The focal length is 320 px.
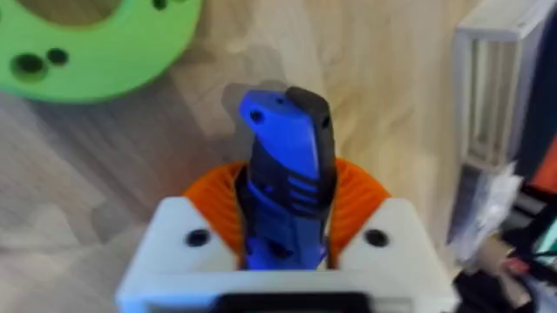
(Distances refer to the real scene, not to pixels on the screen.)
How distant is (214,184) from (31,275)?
0.309ft

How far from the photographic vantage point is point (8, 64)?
0.324 feet

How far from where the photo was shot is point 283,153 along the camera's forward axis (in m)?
0.167

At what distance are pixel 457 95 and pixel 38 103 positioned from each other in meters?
0.339

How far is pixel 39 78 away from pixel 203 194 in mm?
74

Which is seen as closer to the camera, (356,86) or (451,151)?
(356,86)

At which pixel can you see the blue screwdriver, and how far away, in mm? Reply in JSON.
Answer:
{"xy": [282, 148], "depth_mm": 167}

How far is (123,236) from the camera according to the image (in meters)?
0.169

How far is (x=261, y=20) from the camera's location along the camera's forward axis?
0.163m

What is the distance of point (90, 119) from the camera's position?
0.448 ft

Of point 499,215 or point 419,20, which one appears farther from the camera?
point 499,215

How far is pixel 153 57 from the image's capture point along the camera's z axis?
0.400ft

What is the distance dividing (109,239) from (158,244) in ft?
0.228

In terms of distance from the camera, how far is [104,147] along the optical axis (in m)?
0.145

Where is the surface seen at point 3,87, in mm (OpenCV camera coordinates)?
(-87, -22, 102)

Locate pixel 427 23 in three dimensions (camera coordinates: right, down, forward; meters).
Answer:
(0.116, -0.104, 0.246)

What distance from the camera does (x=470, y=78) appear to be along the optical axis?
301 millimetres

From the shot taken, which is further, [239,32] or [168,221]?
[239,32]
